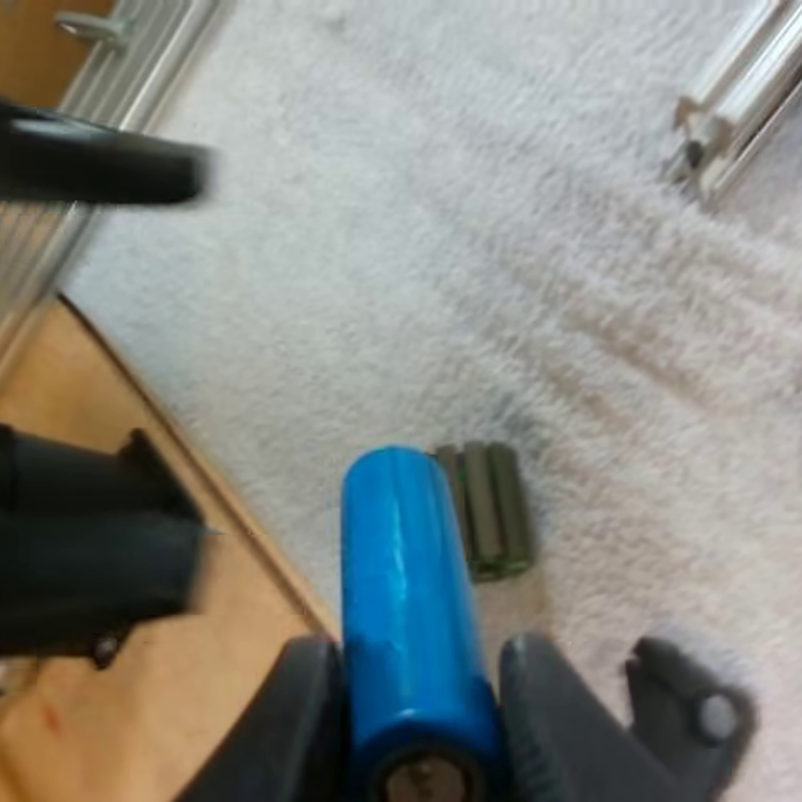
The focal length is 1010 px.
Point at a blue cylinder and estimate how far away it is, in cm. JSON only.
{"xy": [421, 700], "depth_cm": 9.9}
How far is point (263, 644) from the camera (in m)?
0.43
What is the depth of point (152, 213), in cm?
56.0
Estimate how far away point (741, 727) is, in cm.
29.5
